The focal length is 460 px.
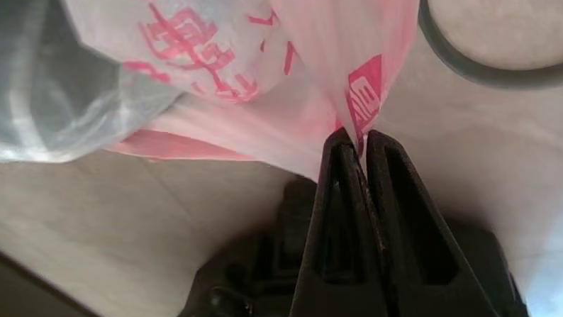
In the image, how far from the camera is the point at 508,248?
69.9 centimetres

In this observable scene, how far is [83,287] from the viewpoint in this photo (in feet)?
2.97

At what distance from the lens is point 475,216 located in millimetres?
646

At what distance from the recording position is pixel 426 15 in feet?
1.44

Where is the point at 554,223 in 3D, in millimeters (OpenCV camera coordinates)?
(410, 97, 644)

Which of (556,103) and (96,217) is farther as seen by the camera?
(96,217)

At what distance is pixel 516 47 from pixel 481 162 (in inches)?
6.60

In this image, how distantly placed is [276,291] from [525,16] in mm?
377

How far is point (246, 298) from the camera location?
0.48 m

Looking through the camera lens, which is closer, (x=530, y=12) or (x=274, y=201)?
(x=530, y=12)

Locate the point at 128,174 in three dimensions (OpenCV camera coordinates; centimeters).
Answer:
(-20.5, 2.1, 64.5)

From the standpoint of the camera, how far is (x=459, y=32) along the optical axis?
17.64 inches

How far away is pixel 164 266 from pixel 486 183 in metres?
0.55

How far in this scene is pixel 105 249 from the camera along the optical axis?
0.80 m

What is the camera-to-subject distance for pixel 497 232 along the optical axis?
2.200 ft

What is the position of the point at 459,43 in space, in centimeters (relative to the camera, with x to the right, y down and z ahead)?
(18.5, -11.9, 45.6)

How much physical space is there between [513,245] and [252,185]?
0.43m

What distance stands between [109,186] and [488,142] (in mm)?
517

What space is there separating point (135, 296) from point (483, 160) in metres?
0.69

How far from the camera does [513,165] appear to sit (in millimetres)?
571
